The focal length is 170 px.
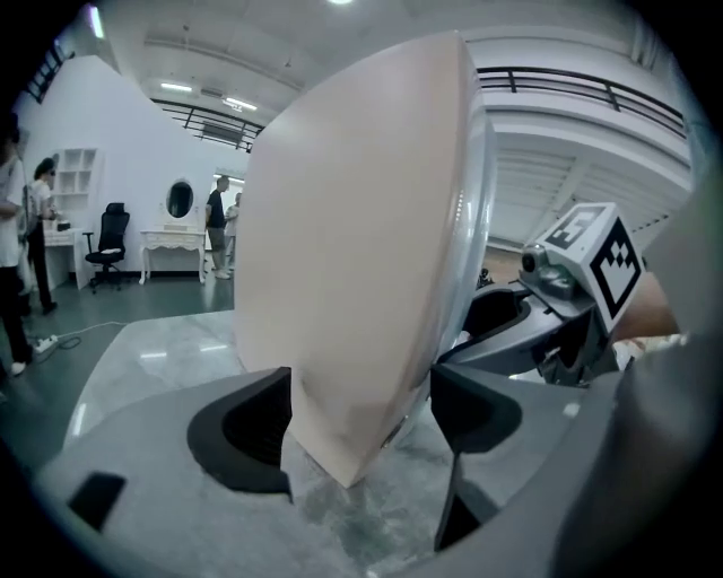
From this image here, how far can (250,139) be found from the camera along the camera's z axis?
10.594 ft

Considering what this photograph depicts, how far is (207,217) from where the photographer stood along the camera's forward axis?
2.053 m

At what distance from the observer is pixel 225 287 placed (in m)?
2.145
